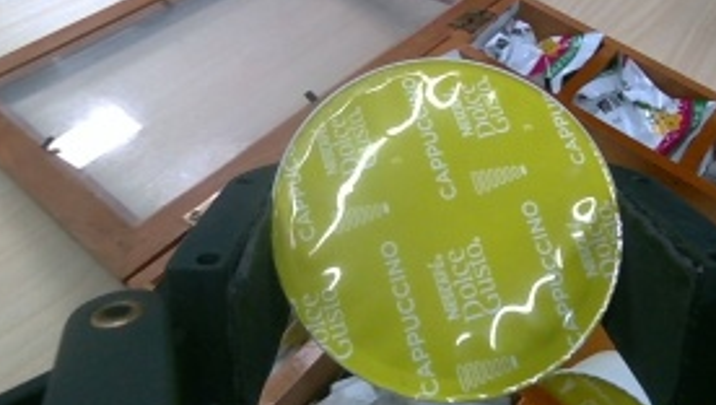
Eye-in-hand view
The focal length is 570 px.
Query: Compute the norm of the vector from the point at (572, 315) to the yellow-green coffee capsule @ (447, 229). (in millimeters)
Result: The distance is about 21mm.
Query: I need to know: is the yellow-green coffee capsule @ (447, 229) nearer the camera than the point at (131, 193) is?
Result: Yes.
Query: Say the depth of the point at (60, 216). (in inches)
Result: 9.0in from the camera.
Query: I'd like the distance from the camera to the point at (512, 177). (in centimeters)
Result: Close to 8.3cm.
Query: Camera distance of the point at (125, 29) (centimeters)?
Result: About 34.1cm from the camera.
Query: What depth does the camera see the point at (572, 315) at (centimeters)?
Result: The depth is 7.9cm.
